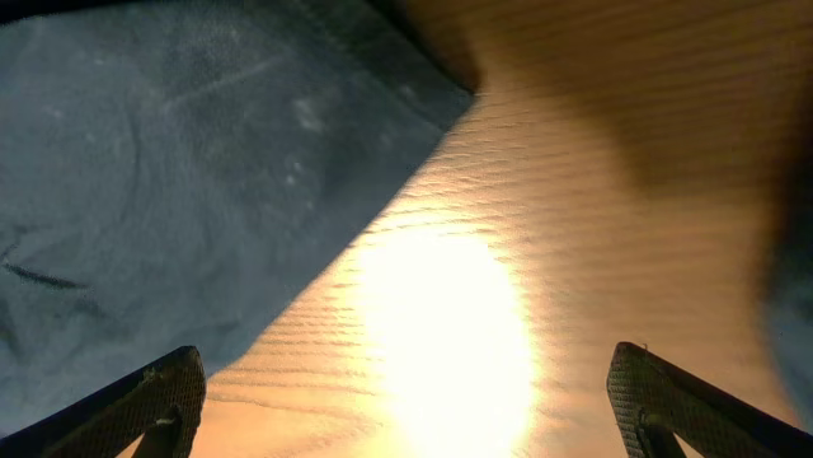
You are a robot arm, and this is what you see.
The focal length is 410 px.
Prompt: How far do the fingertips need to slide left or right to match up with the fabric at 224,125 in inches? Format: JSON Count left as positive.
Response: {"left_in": 2.6}

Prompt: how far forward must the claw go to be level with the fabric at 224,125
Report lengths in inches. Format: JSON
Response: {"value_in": 3.2}

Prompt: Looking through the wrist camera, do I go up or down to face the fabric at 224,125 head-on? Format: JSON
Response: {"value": "up"}

